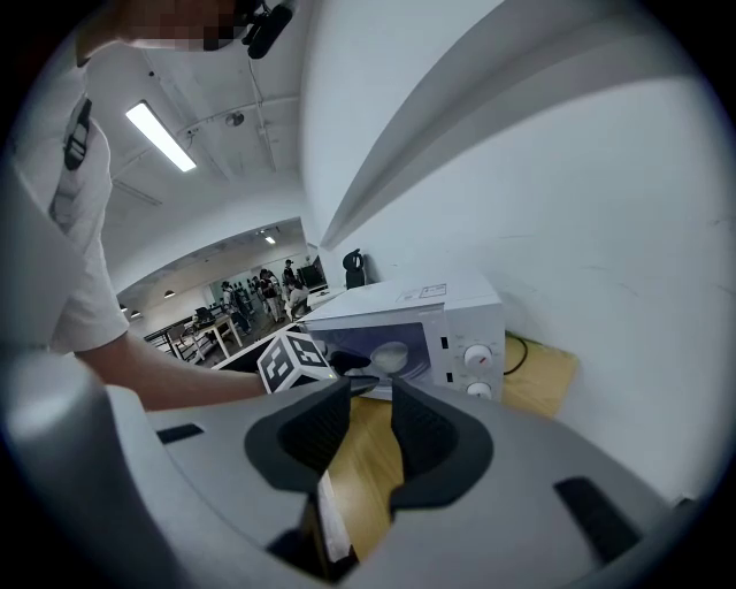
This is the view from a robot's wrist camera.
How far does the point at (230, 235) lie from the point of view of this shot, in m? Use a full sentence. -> The point at (230, 235) is at a depth of 2.60 m.
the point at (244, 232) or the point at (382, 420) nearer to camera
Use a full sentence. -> Depth-wise, of the point at (244, 232) and the point at (382, 420), the nearer is the point at (382, 420).
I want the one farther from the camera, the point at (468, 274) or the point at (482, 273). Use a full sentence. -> In terms of distance to the camera, between the point at (468, 274) and the point at (482, 273) the larger belongs to the point at (482, 273).
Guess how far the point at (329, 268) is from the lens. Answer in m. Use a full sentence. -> The point at (329, 268) appears at a camera distance of 3.30 m.
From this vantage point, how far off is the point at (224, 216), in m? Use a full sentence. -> The camera sees the point at (224, 216) at a depth of 2.51 m.
